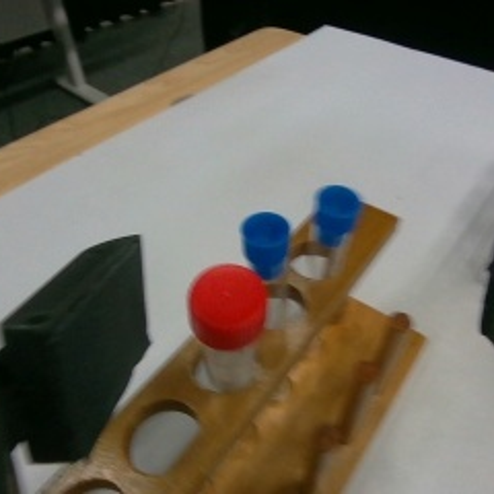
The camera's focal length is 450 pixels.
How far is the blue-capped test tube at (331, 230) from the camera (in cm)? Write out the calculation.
Real span: about 1.3 cm
Opposite edges: (315, 228), (350, 234)
Span in the image = sqrt((350 - 315)^2 + (234 - 228)^2) = 36 px
Distance = focal length * real span / span in the image = 450 * 1.3 / 36 = 16.2 cm
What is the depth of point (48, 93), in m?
1.764
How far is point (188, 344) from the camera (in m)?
0.156
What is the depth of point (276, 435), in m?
0.206
